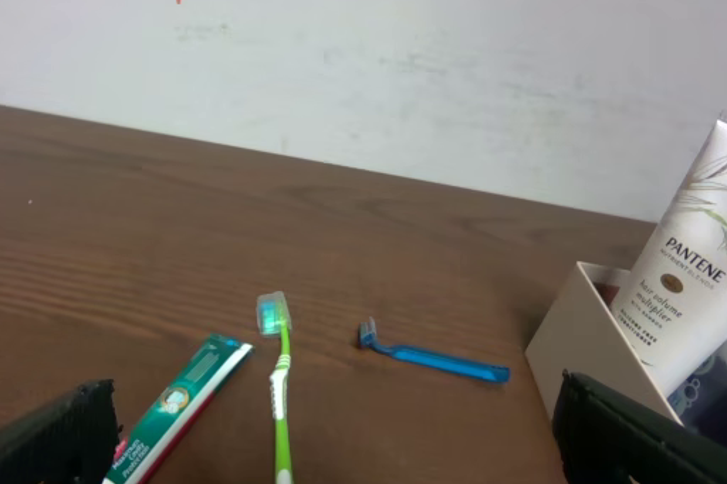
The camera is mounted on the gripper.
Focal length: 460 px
- Suppose a straight sweep across the picture passes the toothpaste tube at column 142, row 450 and then the Pantene tube at column 703, row 277. Does it end on the right or left side?
- right
- To line up the gripper with the toothpaste tube at column 142, row 450, which way, right or left, should the toothpaste tube at column 142, row 450 be moved in the camera's view?
- right
- If an object at the centre and the Pantene tube at column 703, row 277 were listed from right to left, would the Pantene tube at column 703, row 277 be listed after or before the centre object?
- before
